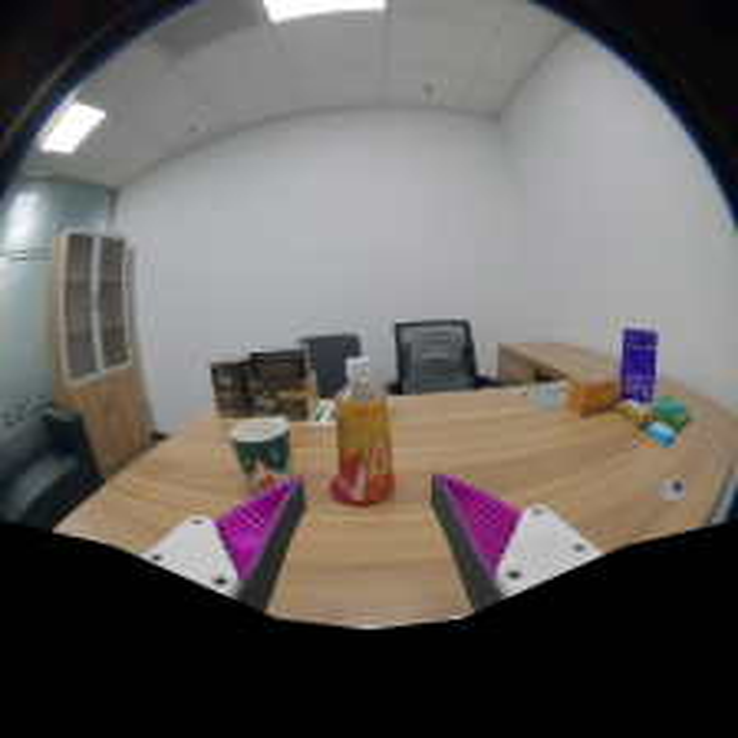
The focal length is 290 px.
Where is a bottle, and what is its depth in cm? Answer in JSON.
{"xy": [364, 429], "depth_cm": 33.4}
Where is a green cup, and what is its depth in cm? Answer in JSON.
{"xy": [261, 446], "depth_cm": 34.9}
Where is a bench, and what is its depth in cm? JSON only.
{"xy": [594, 462], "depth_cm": 34.5}
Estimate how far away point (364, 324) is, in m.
1.83
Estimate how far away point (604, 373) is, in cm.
76.5
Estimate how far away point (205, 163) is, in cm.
155.7
